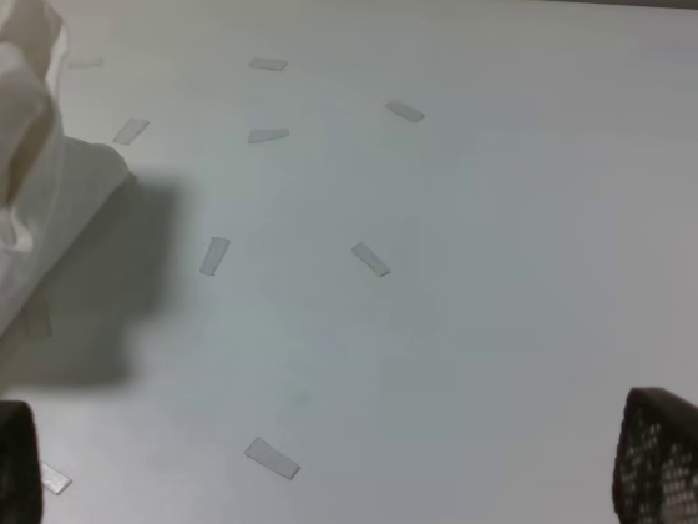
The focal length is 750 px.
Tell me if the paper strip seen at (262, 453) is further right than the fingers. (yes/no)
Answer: No.
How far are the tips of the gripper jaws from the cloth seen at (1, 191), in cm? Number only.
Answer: 33.2
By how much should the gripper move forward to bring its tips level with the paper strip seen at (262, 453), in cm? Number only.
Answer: 22.5
